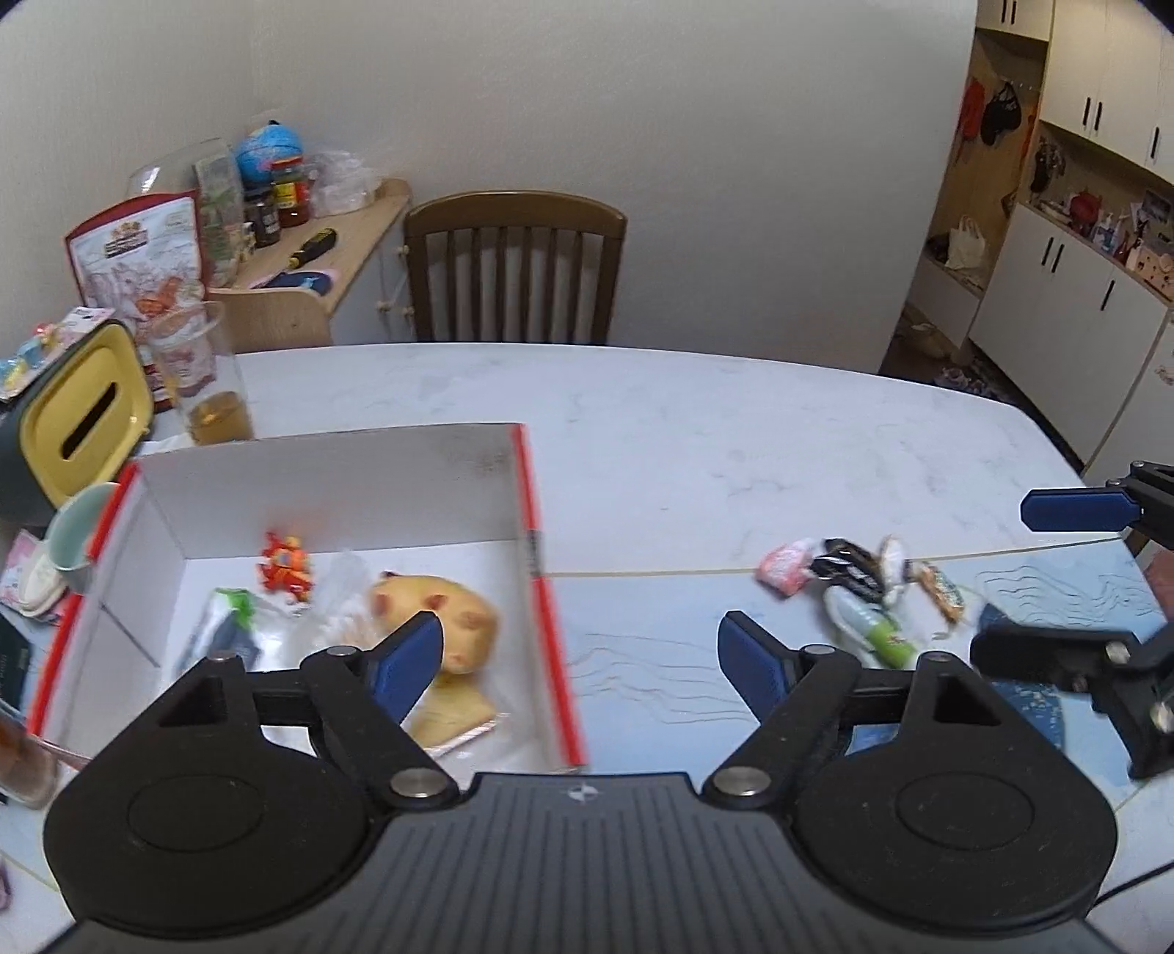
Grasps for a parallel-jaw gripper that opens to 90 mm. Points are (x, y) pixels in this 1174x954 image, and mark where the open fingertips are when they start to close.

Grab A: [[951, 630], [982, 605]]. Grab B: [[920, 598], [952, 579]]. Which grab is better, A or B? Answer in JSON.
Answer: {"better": "B", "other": "slips"}

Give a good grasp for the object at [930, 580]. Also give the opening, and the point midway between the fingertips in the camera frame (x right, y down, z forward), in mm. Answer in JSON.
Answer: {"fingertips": [[914, 562], [966, 625]], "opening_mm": 74, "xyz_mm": [301, 87, 384]}

